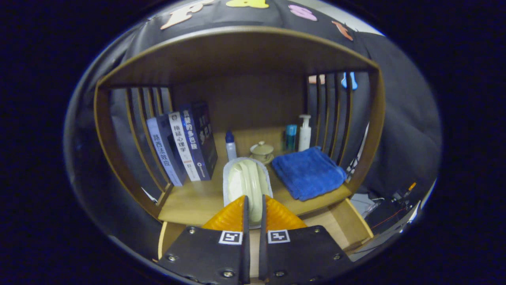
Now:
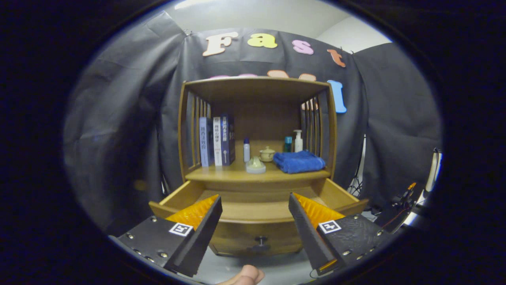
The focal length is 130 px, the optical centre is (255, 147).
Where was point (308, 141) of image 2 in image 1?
[319, 131]
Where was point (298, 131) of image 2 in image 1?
[305, 117]
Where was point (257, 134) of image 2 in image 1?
[245, 121]
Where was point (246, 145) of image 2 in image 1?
[230, 145]
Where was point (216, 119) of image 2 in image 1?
[174, 116]
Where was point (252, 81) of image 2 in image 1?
[233, 38]
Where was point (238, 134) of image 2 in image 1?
[217, 125]
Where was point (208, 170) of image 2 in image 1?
[184, 195]
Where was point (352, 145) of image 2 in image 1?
[360, 128]
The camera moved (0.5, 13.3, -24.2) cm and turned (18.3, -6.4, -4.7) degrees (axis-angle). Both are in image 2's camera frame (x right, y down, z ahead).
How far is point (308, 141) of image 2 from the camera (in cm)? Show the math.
In image 1: (319, 131)
Lens distortion: too large to triangulate
Depth: about 65.7 cm
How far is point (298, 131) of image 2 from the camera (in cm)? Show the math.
In image 1: (305, 117)
Lens distortion: too large to triangulate
Depth: about 66.1 cm
